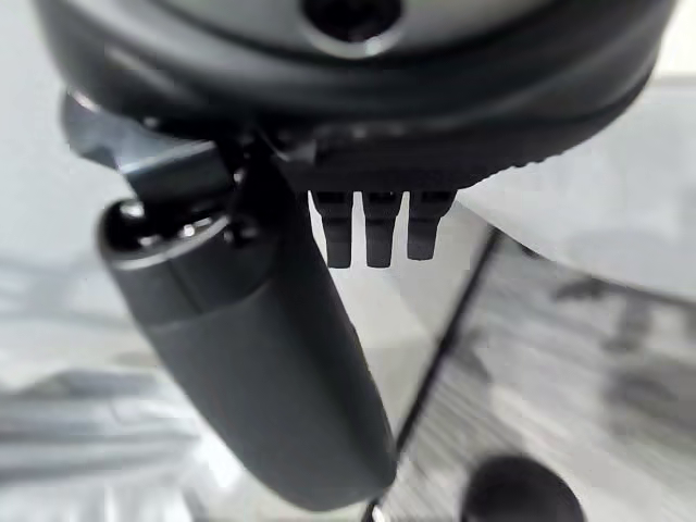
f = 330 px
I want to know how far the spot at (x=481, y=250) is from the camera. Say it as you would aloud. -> ninety-three centimetres
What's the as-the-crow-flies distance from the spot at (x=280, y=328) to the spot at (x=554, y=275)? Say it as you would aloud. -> eighty-five centimetres
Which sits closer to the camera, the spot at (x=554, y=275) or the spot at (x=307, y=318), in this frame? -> the spot at (x=307, y=318)
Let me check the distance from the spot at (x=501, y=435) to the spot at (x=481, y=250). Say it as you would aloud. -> forty-seven centimetres
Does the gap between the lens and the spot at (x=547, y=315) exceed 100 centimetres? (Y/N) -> N
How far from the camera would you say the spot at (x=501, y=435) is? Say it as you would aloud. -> seventy-four centimetres
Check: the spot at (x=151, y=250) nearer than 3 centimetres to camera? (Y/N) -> N
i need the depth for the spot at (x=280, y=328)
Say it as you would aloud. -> seven centimetres
